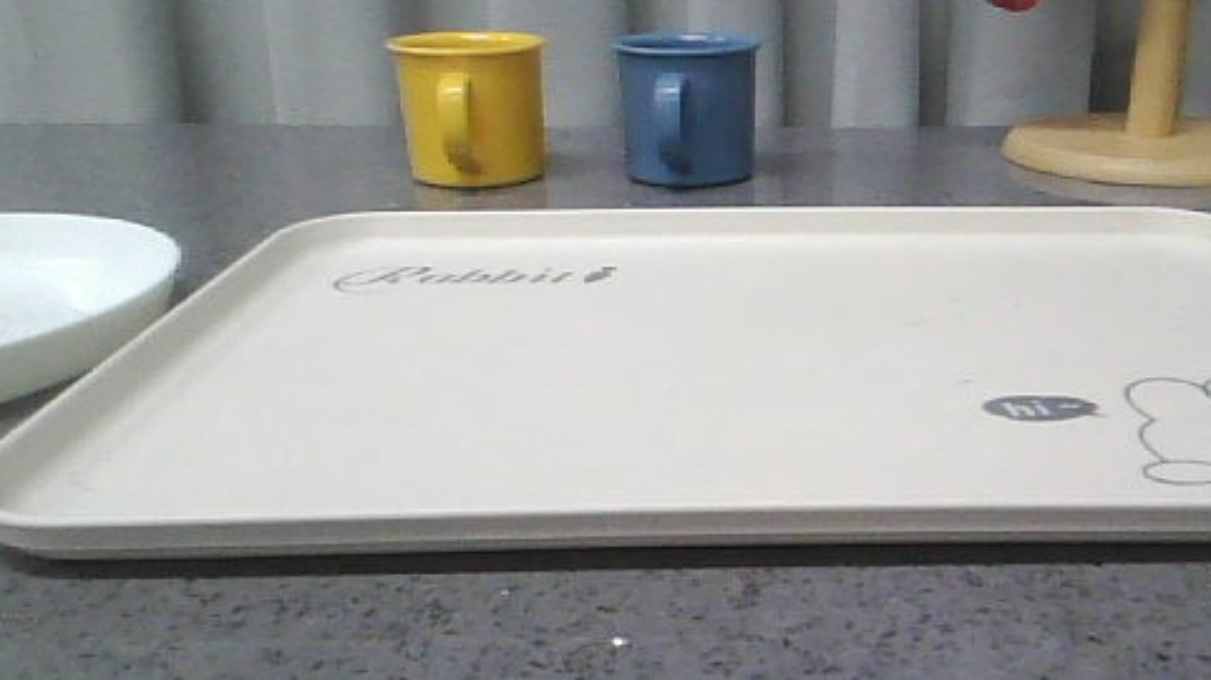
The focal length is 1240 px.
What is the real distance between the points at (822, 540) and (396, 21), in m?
0.629
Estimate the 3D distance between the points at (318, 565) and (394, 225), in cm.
26.4
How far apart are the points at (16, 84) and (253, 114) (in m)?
0.136
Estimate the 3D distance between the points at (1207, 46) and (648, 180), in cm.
37.6
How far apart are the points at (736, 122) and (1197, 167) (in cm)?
23.3
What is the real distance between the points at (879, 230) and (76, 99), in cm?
55.8
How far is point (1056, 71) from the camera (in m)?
0.763
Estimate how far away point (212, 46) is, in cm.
82.4
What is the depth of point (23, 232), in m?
0.474
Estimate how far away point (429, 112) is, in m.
0.598
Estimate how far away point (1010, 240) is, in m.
0.507
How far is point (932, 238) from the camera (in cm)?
50.7
